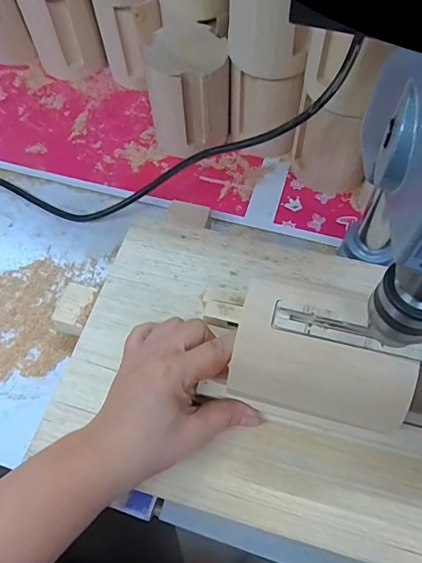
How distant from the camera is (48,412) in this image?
31.8cm

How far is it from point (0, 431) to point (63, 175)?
262 millimetres

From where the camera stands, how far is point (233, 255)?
378mm

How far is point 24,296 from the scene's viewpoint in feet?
1.307

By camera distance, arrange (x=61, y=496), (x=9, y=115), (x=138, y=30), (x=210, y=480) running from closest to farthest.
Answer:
(x=61, y=496)
(x=210, y=480)
(x=138, y=30)
(x=9, y=115)

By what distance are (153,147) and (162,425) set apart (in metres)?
0.326

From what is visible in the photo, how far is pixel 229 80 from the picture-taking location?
43.2cm

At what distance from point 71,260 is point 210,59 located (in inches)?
8.69

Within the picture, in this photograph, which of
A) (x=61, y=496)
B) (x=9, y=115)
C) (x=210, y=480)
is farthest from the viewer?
(x=9, y=115)

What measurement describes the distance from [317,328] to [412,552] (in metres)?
0.151

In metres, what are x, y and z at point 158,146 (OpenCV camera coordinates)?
(-0.057, -0.146, 0.490)

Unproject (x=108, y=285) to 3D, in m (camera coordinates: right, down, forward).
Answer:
(-0.085, 0.003, 0.370)

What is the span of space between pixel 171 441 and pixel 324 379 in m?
0.096

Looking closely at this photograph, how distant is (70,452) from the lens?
0.262 meters

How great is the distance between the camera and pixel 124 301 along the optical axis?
363mm

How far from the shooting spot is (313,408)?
26.2 centimetres

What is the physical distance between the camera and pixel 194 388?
0.312 meters

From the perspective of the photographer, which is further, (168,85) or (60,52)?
(60,52)

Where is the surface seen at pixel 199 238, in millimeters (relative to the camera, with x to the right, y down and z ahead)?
(-10, -37, 389)

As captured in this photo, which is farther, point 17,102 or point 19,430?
point 17,102

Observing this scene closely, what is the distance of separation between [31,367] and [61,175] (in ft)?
0.696

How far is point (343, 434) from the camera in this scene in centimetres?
30.0

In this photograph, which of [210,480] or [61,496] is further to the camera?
[210,480]
